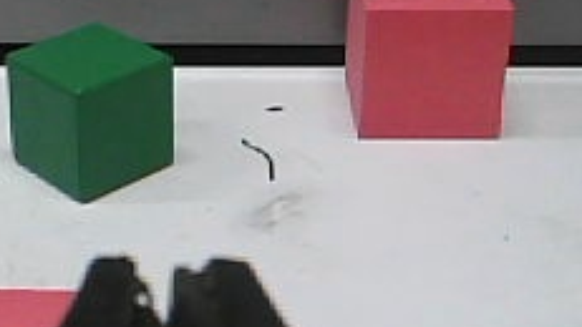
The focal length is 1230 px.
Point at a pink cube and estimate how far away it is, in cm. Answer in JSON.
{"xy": [429, 16], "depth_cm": 49.4}
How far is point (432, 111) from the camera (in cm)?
51.3
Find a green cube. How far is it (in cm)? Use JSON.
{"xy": [89, 91], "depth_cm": 46.0}
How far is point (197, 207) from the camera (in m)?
0.475
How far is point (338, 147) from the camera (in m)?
0.517
